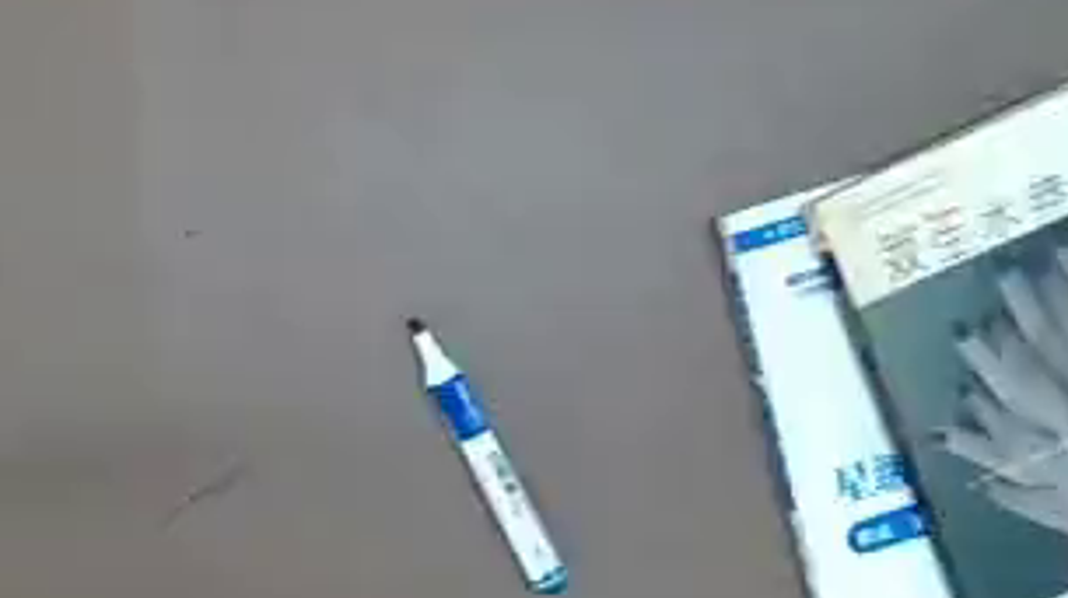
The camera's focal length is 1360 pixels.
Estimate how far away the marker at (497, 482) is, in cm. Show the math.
Real size ≈ 13.8 cm
Edges: (412, 319), (555, 592)
Size in the image = sqrt((555 - 412)^2 + (592 - 319)^2) = 308 px
Distance = focal length * real size / size in the image = 1360 * 13.8 / 308 = 60.9 cm
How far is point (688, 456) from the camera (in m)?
0.612
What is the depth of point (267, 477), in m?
0.603
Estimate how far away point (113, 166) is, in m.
0.584
